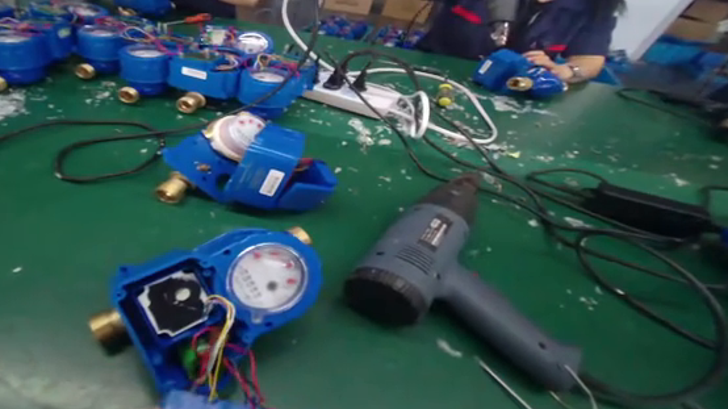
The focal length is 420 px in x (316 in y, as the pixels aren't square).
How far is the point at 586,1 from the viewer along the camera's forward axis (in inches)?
42.43

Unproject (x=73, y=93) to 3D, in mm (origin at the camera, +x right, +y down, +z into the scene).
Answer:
(-467, -230, 574)

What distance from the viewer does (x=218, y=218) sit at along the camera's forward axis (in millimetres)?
456

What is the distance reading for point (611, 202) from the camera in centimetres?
64.2

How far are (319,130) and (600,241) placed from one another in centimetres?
39.6

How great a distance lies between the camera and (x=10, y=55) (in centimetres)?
48.9

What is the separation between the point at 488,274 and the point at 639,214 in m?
0.29

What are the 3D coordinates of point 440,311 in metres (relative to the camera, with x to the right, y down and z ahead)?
(0.059, 0.116, 0.414)

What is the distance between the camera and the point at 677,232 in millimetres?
647

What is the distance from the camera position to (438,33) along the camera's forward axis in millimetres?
1259

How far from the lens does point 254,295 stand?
0.32 metres

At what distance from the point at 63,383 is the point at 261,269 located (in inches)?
6.67

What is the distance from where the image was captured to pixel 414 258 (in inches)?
15.50

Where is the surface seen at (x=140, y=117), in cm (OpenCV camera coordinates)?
(-33.5, -16.8, 56.3)

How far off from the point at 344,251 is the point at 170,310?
0.19 metres

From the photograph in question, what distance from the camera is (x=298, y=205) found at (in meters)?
0.47
